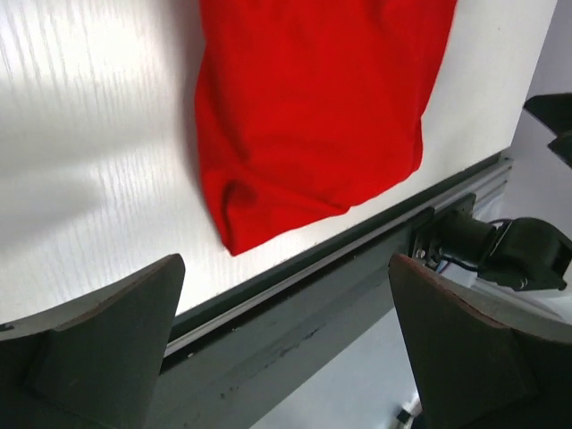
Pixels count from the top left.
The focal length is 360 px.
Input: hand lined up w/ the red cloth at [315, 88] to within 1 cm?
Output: nope
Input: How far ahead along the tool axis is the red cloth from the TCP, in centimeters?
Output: 10.4 cm
